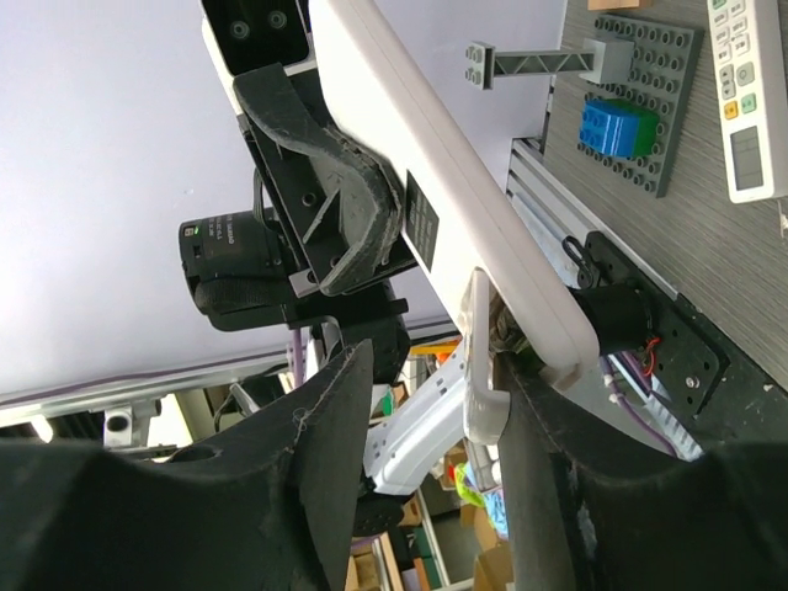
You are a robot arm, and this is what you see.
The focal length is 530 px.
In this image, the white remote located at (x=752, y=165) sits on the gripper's right.
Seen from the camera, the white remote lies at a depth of 13 in.
